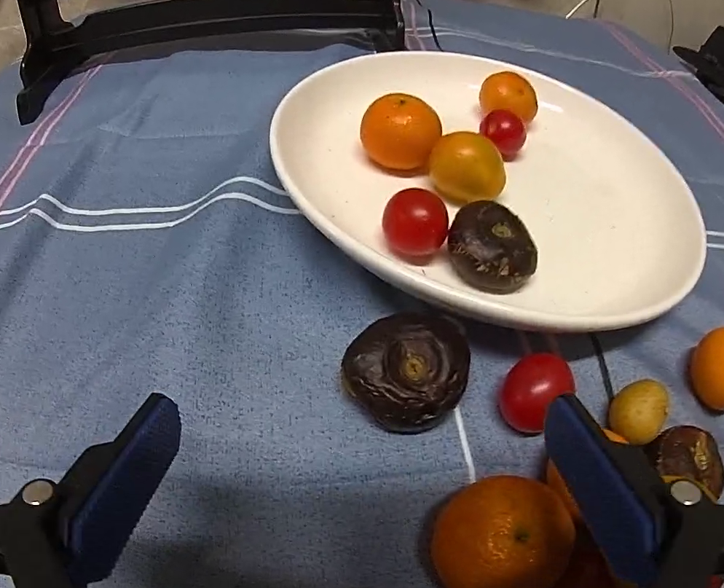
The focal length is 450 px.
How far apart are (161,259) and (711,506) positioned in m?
0.221

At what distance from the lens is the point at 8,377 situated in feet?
0.490

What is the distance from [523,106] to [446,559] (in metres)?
0.274

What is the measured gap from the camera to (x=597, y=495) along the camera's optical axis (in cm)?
8.0

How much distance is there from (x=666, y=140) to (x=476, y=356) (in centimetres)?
32.8

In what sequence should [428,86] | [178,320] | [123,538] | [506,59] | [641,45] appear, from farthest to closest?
[641,45]
[506,59]
[428,86]
[178,320]
[123,538]

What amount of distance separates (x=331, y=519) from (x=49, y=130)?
13.52 inches

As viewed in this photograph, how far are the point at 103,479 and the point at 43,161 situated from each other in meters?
0.279

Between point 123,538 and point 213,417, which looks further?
point 213,417

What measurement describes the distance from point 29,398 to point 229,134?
0.679 feet

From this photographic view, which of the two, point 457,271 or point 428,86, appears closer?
point 457,271

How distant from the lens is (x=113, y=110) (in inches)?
11.39

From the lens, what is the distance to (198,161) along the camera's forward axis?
0.256 metres

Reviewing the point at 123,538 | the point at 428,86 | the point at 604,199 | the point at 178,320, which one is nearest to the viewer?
the point at 123,538

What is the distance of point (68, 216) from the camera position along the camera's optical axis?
0.214 metres

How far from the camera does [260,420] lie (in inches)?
6.15

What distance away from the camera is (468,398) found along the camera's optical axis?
0.554 ft

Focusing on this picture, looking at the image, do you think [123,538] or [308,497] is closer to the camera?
[123,538]

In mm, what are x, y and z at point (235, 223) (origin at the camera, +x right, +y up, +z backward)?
(-61, 34, -208)

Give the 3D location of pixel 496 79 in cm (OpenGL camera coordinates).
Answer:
(9.3, 14.7, -27.3)

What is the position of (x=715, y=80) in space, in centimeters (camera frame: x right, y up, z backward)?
(92.4, 54.1, -79.1)

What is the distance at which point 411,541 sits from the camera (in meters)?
0.133

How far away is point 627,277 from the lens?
20.5 centimetres
